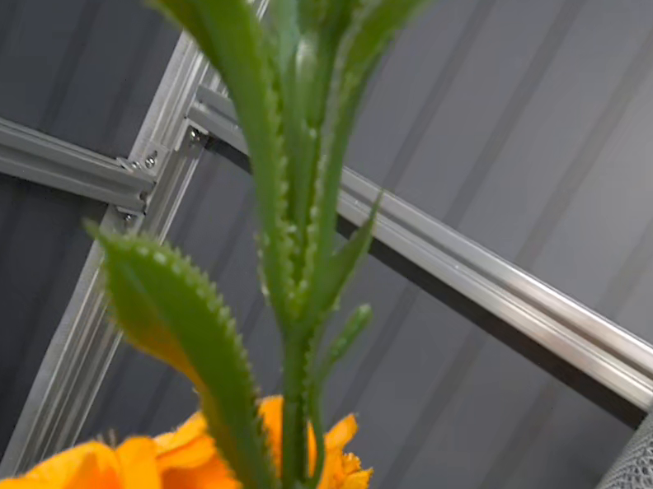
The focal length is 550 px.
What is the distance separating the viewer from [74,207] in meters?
0.478

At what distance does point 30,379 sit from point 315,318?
0.559 m

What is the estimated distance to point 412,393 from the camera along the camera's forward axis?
389mm

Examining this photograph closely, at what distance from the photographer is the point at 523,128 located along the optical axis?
1.233 feet

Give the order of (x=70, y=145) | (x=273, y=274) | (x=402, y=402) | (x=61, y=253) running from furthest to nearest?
1. (x=61, y=253)
2. (x=70, y=145)
3. (x=402, y=402)
4. (x=273, y=274)

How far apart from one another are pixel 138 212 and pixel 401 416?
0.936 feet

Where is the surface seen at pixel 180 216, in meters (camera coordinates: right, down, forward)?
(-0.139, -0.023, 0.518)

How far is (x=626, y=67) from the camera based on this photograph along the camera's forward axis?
352 mm

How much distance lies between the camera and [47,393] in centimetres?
53.0

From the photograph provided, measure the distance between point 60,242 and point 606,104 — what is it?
433 millimetres

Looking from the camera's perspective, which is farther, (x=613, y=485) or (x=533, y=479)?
(x=533, y=479)

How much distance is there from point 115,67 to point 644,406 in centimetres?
43.5

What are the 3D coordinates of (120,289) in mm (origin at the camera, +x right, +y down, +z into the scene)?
(-21, 4, 55)

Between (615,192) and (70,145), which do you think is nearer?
(615,192)

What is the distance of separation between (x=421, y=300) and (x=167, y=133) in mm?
267

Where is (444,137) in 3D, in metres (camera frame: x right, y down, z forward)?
(0.081, -0.068, 0.402)

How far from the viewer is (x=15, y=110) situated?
41.1cm

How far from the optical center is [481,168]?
38.5 cm

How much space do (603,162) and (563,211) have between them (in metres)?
0.034

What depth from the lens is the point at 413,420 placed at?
0.387 metres

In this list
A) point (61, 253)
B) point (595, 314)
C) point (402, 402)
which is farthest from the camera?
point (61, 253)

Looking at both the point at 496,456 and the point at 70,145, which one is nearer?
the point at 496,456

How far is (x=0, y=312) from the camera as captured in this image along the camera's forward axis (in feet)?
1.539
